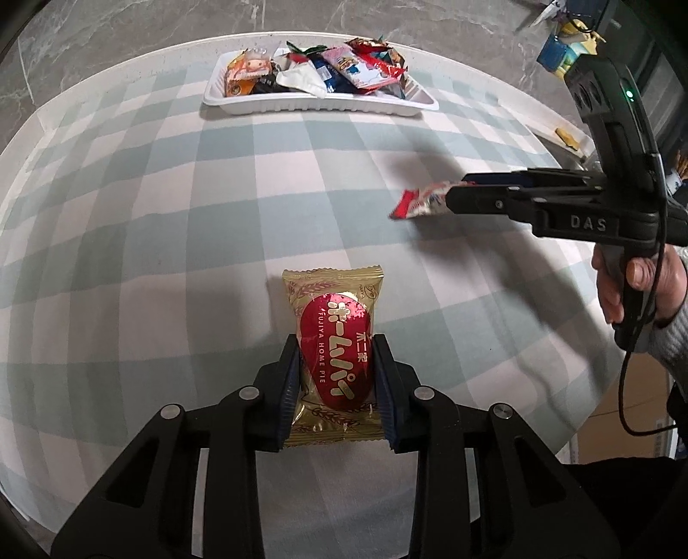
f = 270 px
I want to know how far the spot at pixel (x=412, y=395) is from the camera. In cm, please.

About 7.5 cm from the camera.

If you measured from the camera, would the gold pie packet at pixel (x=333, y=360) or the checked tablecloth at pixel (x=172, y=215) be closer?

Going with the gold pie packet.

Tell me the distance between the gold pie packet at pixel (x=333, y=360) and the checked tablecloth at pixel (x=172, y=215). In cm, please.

roughly 17.4 cm

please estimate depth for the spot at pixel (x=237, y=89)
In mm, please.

Around 251 mm.

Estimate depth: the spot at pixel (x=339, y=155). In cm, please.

I'd say 24.5 cm.

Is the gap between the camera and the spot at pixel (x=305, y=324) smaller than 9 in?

Yes

